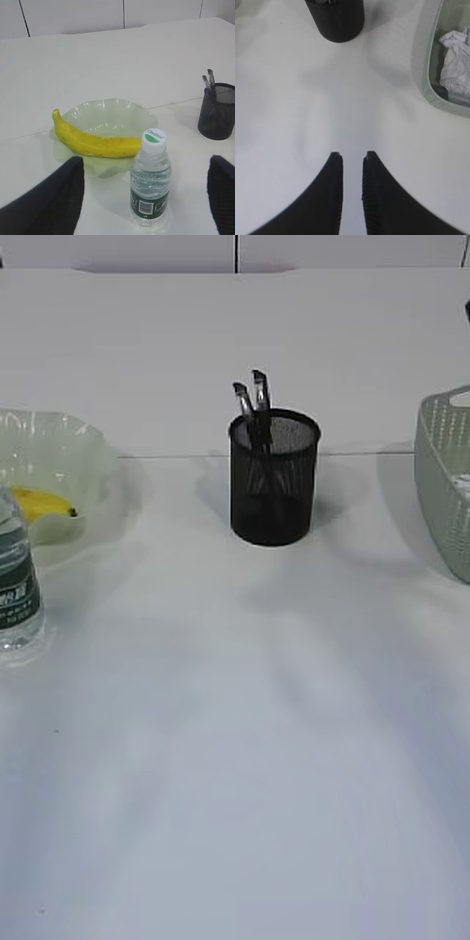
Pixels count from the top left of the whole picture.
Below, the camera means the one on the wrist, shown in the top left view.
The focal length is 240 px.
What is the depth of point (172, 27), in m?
1.15
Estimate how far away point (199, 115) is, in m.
0.63
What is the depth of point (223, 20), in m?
1.25
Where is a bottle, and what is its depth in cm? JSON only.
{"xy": [151, 181], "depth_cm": 32.8}
